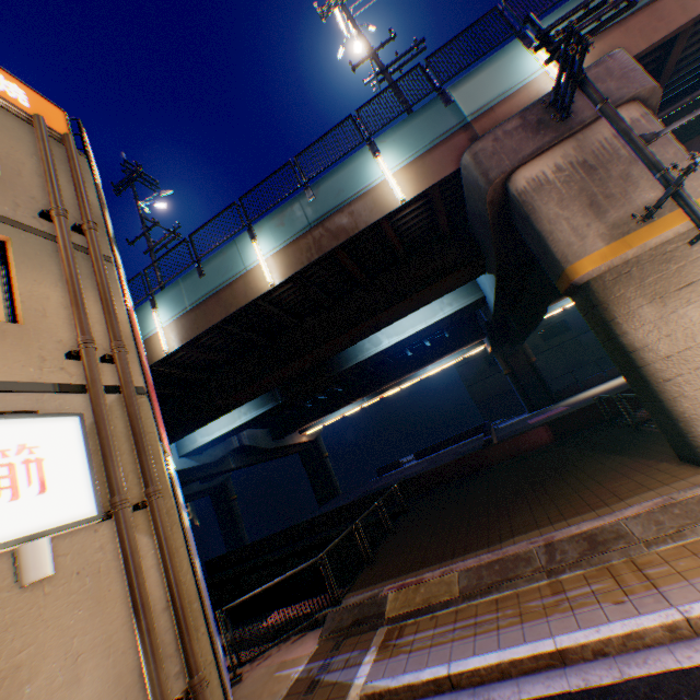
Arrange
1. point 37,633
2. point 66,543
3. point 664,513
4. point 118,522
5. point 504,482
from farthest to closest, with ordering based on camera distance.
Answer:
point 504,482
point 664,513
point 118,522
point 66,543
point 37,633

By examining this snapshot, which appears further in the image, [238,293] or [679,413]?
[238,293]

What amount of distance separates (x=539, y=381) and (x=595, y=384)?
4.84 meters

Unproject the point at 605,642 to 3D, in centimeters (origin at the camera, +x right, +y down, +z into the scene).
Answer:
(311, 357, 427)

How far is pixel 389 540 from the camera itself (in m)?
11.9

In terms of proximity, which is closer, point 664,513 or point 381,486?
point 664,513

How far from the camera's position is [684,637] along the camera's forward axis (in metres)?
4.02

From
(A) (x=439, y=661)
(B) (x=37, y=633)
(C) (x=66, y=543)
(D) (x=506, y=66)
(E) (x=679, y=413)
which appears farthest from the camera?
(D) (x=506, y=66)

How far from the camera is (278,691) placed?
6.20 meters

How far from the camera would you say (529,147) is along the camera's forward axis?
8.73m

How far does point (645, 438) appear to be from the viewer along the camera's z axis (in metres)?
10.7

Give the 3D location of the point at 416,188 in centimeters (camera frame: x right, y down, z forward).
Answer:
(200, -487, 1057)

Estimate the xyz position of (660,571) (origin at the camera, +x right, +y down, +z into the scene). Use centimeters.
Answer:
(440, 314, 497)

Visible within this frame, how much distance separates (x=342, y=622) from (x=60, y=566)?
18.6ft

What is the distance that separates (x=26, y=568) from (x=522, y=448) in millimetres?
17014

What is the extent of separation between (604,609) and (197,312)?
43.5ft

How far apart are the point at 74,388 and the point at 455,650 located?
7.00 metres

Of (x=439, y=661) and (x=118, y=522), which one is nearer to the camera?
(x=118, y=522)

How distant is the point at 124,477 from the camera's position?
17.7 feet

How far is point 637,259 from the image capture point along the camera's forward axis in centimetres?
773

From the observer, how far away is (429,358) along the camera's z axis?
97.2 feet

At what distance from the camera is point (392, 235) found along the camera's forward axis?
1191cm

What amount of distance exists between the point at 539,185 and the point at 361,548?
11.1 m
